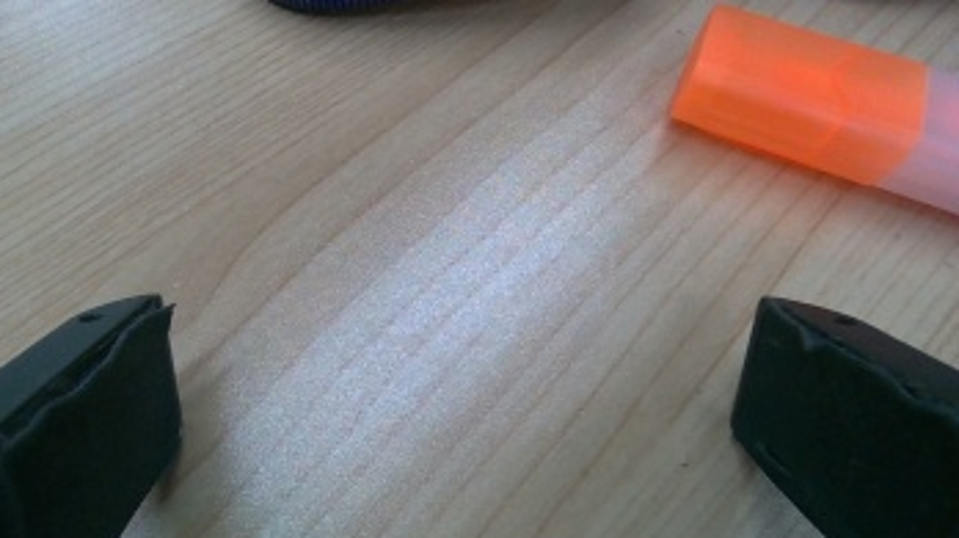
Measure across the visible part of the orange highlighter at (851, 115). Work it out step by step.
True size ≈ 2.3 cm
Edges: (832, 176), (872, 50)
Size in pixels = √((872 − 832)² + (176 − 50)²) = 132 px
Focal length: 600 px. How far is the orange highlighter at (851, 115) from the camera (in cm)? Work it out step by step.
Distance from the camera = focal length × true size ÷ size in pixels = 600 × 2.3 ÷ 132 = 10.5 cm
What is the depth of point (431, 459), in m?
0.096
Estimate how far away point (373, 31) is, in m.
0.133
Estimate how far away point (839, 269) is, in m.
0.110
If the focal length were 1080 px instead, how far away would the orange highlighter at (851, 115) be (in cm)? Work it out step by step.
Distance from the camera = focal length × true size ÷ size in pixels = 1080 × 2.3 ÷ 132 = 18.8 cm
